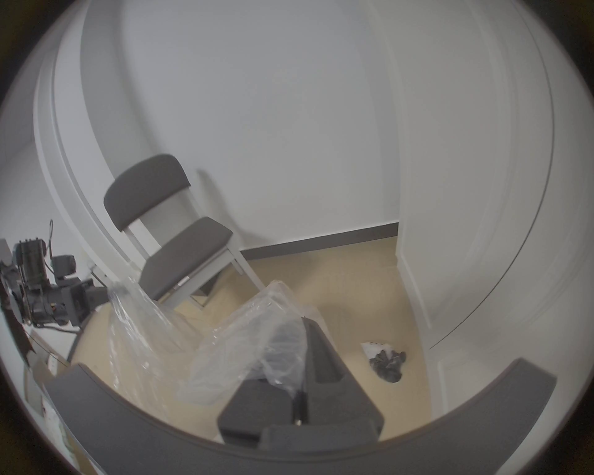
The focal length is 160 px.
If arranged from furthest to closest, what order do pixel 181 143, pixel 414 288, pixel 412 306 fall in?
pixel 181 143, pixel 412 306, pixel 414 288

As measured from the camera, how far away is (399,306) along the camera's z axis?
52.5 cm

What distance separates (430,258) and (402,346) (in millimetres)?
328

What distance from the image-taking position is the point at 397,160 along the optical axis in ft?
1.86

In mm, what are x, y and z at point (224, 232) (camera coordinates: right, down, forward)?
(-222, -17, 465)

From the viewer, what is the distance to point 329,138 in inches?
22.11

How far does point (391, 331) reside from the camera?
1.534 ft

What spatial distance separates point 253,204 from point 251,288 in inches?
17.99

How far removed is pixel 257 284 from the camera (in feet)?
1.97

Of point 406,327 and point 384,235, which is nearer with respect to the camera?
point 406,327

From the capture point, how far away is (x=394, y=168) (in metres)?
0.59

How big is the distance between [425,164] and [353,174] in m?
0.39

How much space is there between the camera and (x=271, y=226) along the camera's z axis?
0.86 m

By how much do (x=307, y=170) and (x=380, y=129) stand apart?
1.138ft

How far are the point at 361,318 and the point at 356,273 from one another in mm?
224

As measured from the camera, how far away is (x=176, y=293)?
37.2 centimetres

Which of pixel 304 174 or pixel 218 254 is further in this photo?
pixel 304 174

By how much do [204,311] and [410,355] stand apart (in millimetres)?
1005

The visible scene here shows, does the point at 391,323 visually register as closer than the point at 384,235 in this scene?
Yes

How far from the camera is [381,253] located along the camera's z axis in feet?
2.46

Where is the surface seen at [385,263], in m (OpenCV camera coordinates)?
(0.427, 0.121, 0.698)

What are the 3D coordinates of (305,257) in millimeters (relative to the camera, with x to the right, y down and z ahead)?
(53, 108, 912)

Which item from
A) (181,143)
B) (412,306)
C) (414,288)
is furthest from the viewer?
(181,143)
